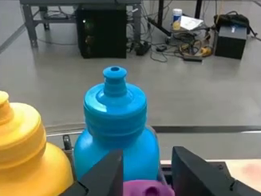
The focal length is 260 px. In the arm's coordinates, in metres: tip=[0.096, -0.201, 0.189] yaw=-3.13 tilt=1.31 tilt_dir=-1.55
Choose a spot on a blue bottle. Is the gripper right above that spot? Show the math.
Blue bottle: pixel (115, 136)
Where the gripper would land: (152, 194)
Error right in the picture: about -0.021 m
Error up in the picture: about 0.065 m
Picture right, in the arm's axes = (cos(yaw), sin(yaw)) = (cos(-3.13), sin(-3.13)) = (-1.000, -0.012)
Picture up, in the arm's axes = (-sin(yaw), cos(yaw)) = (0.012, -1.000)
Move = error right * picture right + error up * picture up = -0.021 * (-1.000, -0.012) + 0.065 * (0.012, -1.000) = (0.022, -0.065) m
Target = tip + move = (0.096, -0.201) + (0.022, -0.065) = (0.118, -0.266) m
Length of the move = sqrt(0.022^2 + (-0.065)^2) = 0.069 m
Lined up (within 0.02 m)? 0.069 >= 0.02, so no
